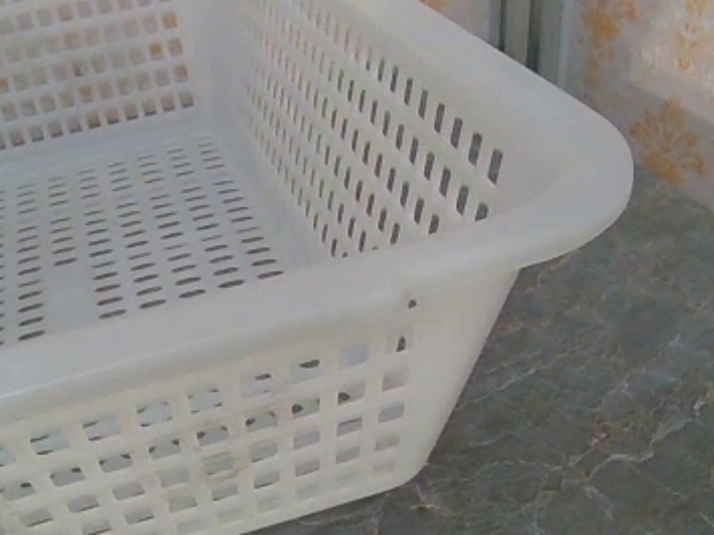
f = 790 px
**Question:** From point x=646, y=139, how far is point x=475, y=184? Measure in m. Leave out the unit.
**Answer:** 0.304

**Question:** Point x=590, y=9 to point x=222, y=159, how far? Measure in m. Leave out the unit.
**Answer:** 0.245

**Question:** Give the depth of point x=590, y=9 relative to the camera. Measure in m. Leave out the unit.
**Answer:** 0.491

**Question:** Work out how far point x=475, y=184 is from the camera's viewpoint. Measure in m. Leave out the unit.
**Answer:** 0.203

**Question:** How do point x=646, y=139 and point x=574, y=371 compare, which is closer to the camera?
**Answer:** point x=574, y=371

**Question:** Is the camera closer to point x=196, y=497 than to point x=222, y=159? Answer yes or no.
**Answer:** Yes.

